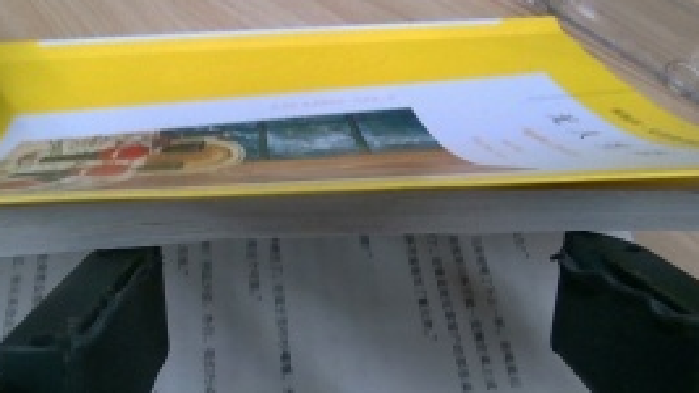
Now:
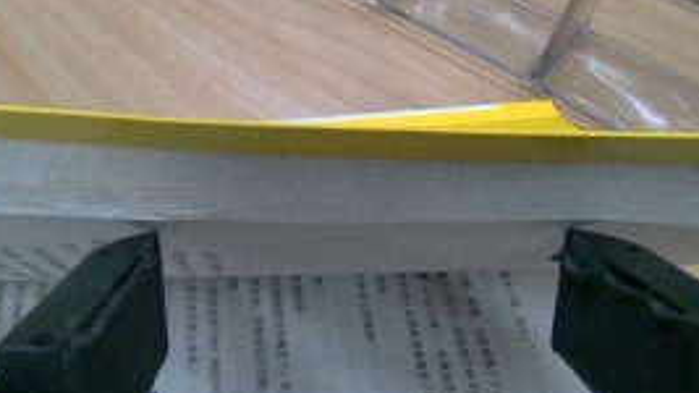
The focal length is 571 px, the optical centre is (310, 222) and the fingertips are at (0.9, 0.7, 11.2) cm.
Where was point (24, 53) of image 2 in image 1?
out of view
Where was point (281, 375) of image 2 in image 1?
[273, 278]
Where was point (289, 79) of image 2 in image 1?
out of view
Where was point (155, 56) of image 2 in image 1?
out of view
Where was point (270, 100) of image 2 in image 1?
[265, 12]
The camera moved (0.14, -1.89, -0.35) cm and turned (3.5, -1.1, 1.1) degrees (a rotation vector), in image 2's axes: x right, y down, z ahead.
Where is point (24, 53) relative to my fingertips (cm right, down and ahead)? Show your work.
In image 1: out of view, so can't triangulate
Estimated depth ≈ 24.3 cm
Right of the camera = (x - centre x) · depth / focal length = (24 - 310) · 24.3 / 571 = -12.2 cm
Down from the camera = (y - centre y) · depth / focal length = (53 - 222) · 24.3 / 571 = -7.2 cm
Offset = (right, down, depth) - fingertips = (-12.2, -7.2, 24.3) - (0.9, 0.7, 11.2) = (-13.1, -7.9, 13.1) cm
If I closed now, would that point be between the fingertips? no
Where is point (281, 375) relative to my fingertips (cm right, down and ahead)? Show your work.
In image 1: (273, 278)
Lens distortion: small
Without the rotation = (273, 278) rotated by (-3.5, 1.1, -1.1) degrees = (285, 314)
Disparity in y = 314 - 375 = -61 px
Pixels from centre = 314 - 222 = 92 px
Depth = (focal length · move down - pixels from centre · move ahead) / disparity = (571 · (-1.89) - 92 · (-0.35)) / (-61) = (-1079.19 - (-32.2)) / (-61) = -1046.99 / (-61) = 17.2 cm
Right of the camera = (x - centre x) · depth / focal length = (281 - 310) · 17.2 / 571 = -0.9 cm
Down from the camera = (y - centre y) · depth / focal length = (375 - 222) · 17.2 / 571 = 4.6 cm
Offset = (right, down, depth) - fingertips = (-0.9, 4.6, 17.2) - (0.9, 0.7, 11.2) = (-1.8, 3.9, 6.0) cm
If I closed now, would that point be between the fingertips? no
